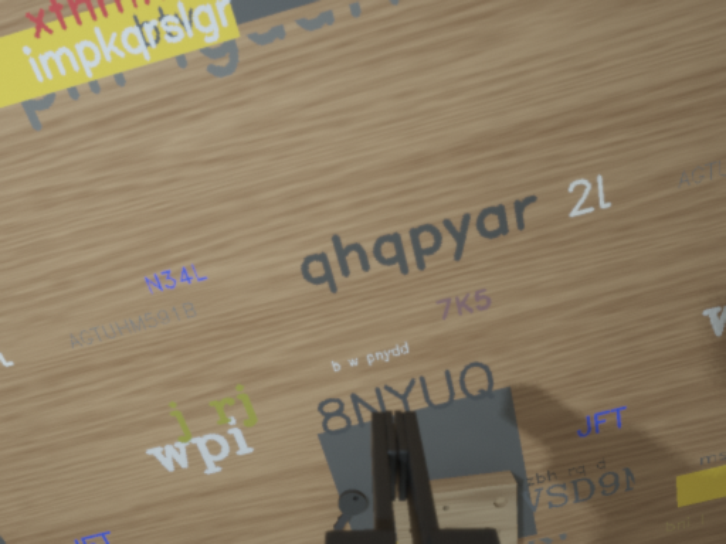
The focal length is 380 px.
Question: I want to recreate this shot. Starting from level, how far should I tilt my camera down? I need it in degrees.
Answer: 74

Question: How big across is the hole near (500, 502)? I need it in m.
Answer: 0.009

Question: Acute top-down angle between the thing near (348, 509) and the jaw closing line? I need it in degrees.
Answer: 54

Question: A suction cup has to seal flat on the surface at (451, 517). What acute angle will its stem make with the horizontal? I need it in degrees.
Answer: 89

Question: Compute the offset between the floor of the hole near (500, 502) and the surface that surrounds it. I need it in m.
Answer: 0.003

